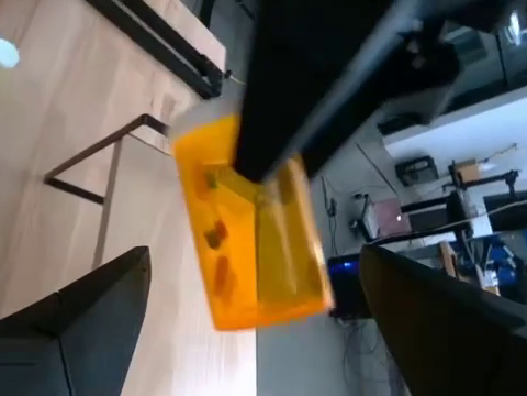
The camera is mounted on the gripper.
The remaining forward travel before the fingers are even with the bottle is 0.4in.
